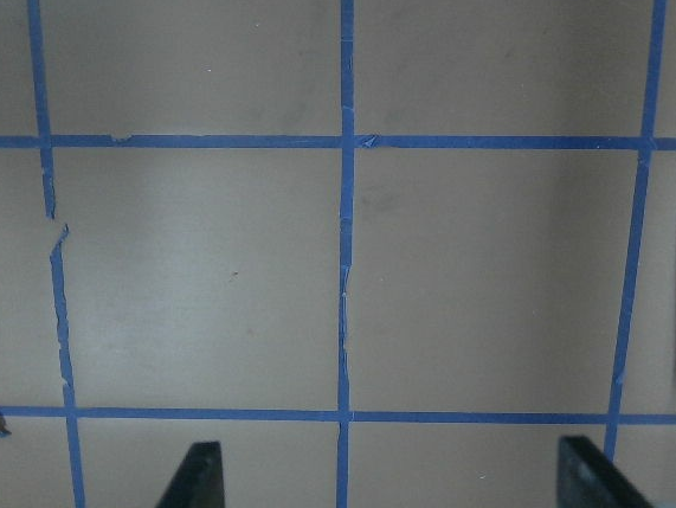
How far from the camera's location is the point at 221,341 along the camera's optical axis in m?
0.48

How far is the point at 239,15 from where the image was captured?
1.401 feet

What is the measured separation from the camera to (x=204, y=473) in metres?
0.13

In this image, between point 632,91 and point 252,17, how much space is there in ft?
1.00

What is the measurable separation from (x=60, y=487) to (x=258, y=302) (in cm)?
26.4

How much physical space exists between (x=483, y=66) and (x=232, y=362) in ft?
1.06

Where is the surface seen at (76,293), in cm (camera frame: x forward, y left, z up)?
(47.7, 22.5, -3.4)

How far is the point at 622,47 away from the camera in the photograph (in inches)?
16.71

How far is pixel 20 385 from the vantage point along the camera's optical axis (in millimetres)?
496

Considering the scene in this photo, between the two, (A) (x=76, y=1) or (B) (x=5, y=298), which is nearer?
(A) (x=76, y=1)

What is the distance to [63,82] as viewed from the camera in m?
0.44

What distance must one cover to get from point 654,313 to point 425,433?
0.22 m

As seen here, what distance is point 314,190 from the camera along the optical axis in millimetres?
454

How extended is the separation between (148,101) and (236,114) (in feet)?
0.23

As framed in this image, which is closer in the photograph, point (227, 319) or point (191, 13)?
point (191, 13)

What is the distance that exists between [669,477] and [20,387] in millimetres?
596

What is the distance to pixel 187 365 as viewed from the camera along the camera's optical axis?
489 millimetres

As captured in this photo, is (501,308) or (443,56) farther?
(501,308)

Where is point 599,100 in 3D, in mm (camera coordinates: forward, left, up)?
(433, -208, 122)

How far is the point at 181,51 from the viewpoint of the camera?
43.3cm

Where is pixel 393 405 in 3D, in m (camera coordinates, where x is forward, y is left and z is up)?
(0.492, -0.050, -0.136)
